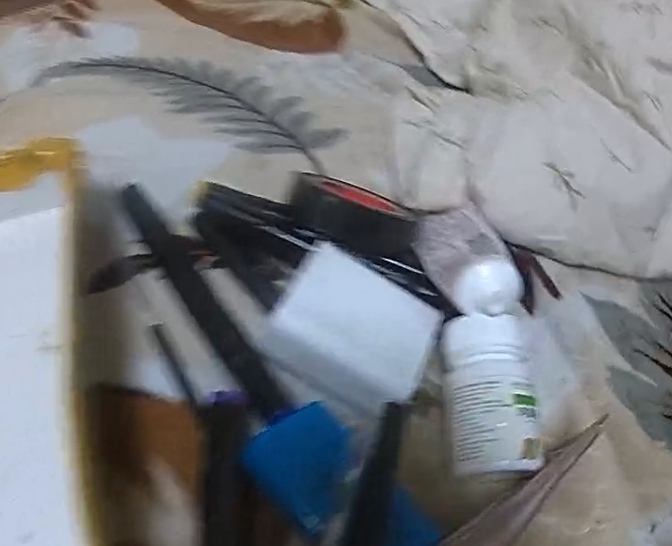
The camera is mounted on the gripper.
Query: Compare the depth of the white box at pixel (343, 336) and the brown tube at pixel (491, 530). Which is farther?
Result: The farther one is the white box.
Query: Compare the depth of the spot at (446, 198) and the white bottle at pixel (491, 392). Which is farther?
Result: The farther one is the spot at (446, 198).
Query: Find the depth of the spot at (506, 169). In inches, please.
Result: The spot at (506, 169) sits about 10.4 inches away.
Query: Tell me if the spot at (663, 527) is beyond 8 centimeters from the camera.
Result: yes
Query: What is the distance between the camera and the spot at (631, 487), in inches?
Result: 7.5 inches.
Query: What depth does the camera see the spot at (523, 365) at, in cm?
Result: 19.1 centimeters.
